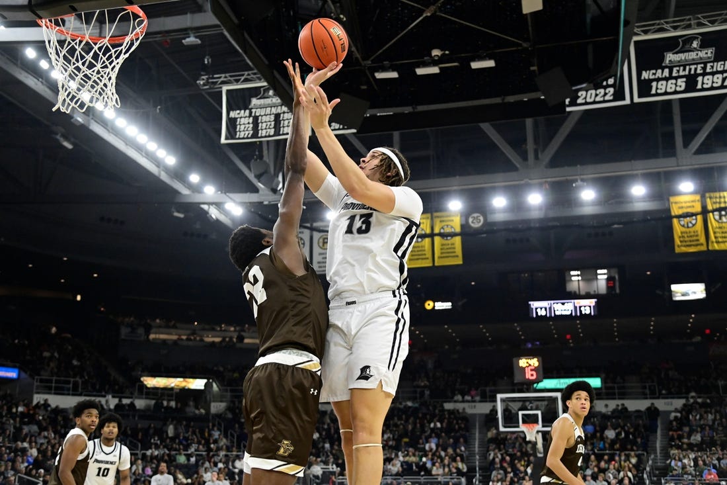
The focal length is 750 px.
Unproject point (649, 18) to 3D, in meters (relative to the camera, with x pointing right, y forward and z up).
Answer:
(6.65, 17.34, 5.21)

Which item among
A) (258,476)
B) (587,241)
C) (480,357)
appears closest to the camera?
(258,476)

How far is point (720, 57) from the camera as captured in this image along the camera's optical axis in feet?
42.5

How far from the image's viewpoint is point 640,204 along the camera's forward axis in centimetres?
2591

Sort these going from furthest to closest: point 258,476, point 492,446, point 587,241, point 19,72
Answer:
1. point 587,241
2. point 492,446
3. point 19,72
4. point 258,476

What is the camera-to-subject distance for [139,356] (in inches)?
1428

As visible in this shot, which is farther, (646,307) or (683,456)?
(646,307)

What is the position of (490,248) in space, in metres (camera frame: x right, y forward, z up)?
(5.54, 32.66, -0.26)

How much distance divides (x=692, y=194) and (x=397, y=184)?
19856 mm

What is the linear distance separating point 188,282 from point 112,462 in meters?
28.2

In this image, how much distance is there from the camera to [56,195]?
22078mm

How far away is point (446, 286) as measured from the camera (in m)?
33.6

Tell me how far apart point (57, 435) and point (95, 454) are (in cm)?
1692

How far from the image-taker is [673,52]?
13.1m

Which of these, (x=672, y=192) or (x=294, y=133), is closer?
(x=294, y=133)

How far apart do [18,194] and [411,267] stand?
43.4 ft

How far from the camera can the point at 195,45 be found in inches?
700

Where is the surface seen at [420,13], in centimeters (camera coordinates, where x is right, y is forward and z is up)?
(69, 897, 275)

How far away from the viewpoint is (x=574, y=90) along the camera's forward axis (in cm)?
925

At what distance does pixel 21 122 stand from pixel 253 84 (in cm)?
950

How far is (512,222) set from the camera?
2741 centimetres

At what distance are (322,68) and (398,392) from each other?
31411 millimetres

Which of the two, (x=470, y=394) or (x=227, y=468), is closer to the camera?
(x=227, y=468)
